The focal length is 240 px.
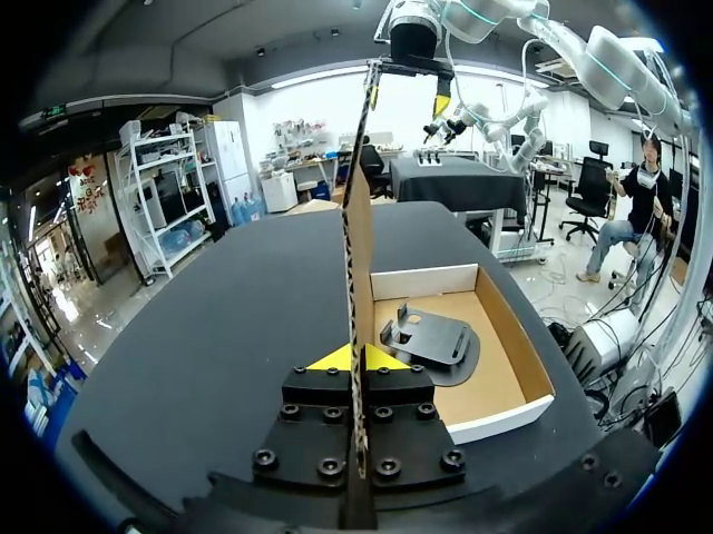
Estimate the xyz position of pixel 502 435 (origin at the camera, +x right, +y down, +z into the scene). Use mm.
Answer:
(110, 134, 117)

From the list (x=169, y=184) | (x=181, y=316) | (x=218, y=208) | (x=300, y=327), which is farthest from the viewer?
(x=218, y=208)

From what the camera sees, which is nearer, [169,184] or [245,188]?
[169,184]

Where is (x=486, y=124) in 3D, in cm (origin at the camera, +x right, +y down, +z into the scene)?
(73.8, -79.4, 104.6)

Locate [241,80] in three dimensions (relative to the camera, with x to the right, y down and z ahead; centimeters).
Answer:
(-240.2, -369.6, 329.8)

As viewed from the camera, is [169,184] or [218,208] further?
[218,208]

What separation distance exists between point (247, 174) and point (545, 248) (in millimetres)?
4872

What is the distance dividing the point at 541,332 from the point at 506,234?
150.3cm

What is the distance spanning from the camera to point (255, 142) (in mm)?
4085

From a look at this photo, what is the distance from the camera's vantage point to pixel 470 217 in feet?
5.736

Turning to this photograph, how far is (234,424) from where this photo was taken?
15.2 cm

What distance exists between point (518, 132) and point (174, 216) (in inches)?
160.19

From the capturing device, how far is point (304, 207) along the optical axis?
63.87 inches

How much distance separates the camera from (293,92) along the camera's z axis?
3918 mm

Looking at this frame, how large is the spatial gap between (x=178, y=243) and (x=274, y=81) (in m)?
3.720

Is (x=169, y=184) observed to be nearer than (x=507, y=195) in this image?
No

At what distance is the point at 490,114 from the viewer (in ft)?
3.284

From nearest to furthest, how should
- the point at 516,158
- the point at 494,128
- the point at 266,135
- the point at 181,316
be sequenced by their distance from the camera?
the point at 181,316 < the point at 494,128 < the point at 516,158 < the point at 266,135

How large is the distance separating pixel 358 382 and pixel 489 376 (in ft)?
0.521

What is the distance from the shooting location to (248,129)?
12.580ft

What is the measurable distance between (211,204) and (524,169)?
4.115 meters

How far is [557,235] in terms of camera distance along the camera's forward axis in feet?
6.543

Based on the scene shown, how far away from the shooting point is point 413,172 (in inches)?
47.54
